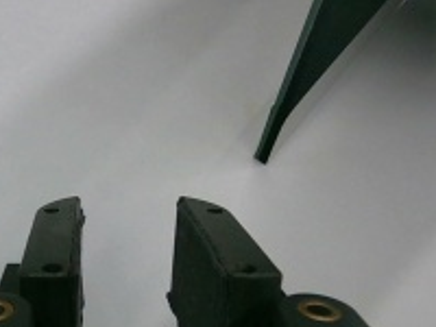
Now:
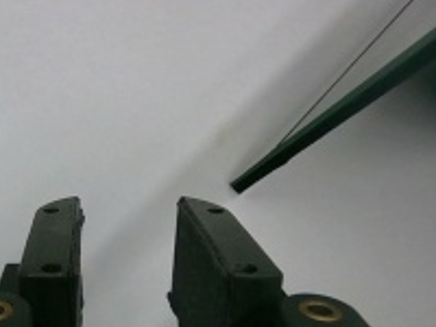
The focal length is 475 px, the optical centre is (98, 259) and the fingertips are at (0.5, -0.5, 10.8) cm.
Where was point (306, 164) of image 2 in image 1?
[324, 135]
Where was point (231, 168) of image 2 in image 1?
[254, 139]
